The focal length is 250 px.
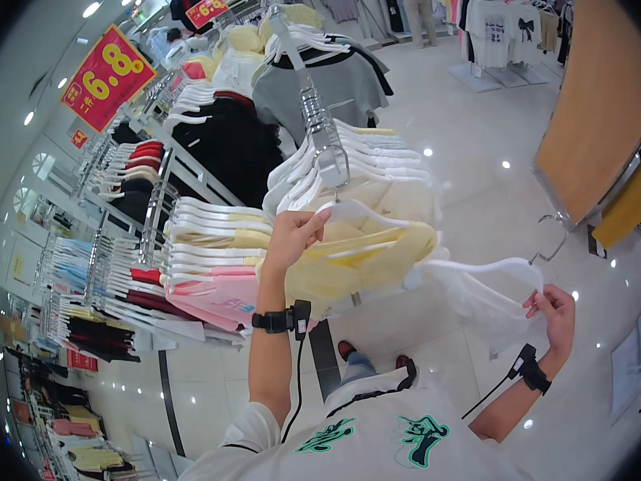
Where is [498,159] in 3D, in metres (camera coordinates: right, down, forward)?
(2.251, -1.026, 2.394)

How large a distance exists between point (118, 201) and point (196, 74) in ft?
4.253

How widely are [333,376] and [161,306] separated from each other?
3.434 ft

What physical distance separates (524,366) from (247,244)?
0.684 meters

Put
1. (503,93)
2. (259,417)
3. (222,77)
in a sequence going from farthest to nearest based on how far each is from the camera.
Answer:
(503,93) → (222,77) → (259,417)

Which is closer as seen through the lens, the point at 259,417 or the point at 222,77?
the point at 259,417

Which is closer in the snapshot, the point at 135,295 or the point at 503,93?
the point at 135,295

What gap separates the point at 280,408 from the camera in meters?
0.357

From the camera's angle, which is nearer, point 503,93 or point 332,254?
point 332,254

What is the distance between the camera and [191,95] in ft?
2.215

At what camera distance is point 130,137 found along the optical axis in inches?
64.92

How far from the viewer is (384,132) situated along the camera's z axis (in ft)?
1.836

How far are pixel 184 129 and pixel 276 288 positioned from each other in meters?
0.684

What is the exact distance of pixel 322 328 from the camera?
1.414 metres

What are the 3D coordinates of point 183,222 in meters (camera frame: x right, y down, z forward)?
(-0.365, -0.047, 0.583)

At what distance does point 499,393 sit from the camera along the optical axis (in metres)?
0.298

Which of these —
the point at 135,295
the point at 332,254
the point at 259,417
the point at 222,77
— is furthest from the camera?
the point at 222,77

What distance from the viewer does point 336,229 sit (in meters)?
0.638

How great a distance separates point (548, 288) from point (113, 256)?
121.9cm

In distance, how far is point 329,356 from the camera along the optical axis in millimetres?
1347

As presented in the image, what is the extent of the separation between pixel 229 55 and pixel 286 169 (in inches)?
50.90

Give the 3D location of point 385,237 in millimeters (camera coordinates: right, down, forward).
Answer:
(124, -5, 459)

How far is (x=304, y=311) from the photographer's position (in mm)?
408
